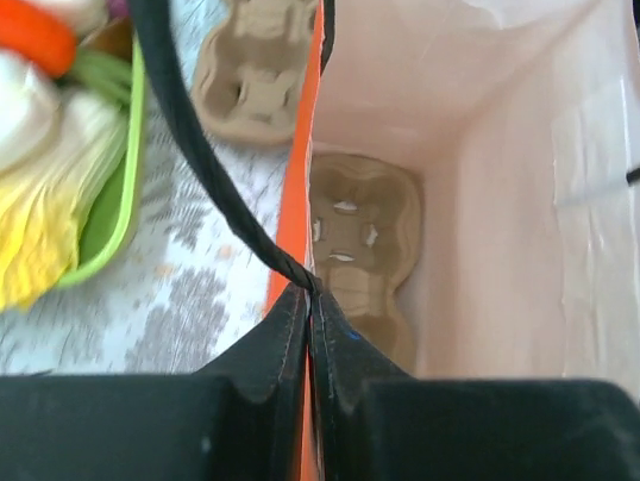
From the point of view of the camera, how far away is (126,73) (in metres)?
0.372

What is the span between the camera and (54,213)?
0.350 m

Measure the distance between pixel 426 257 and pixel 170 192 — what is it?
0.239 meters

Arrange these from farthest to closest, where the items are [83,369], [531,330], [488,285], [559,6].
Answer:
[83,369] → [488,285] → [531,330] → [559,6]

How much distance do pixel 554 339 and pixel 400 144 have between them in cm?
17.9

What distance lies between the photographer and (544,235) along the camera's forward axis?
0.858 ft

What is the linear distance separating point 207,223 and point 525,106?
28.0 centimetres

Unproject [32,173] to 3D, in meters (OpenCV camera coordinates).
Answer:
(-0.212, -0.050, 0.338)

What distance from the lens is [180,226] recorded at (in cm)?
42.8

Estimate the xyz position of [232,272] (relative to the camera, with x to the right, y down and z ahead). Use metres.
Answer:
(-0.079, 0.029, 0.423)

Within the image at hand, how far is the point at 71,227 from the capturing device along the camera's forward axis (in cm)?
35.8

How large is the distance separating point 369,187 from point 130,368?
10.32 inches

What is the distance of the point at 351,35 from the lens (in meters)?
0.265

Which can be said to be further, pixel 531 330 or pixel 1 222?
pixel 1 222

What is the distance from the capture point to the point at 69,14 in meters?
0.343

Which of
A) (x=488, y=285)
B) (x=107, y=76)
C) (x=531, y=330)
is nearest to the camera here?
(x=531, y=330)

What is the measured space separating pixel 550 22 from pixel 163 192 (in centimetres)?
33.4

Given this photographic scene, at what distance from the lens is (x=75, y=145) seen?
0.357 meters

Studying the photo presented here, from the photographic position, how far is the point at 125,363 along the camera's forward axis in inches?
16.17

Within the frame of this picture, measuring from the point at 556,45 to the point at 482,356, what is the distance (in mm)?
189

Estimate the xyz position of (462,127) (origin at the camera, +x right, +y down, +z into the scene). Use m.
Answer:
(0.099, -0.078, 0.326)

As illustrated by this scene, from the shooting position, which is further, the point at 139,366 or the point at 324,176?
the point at 139,366
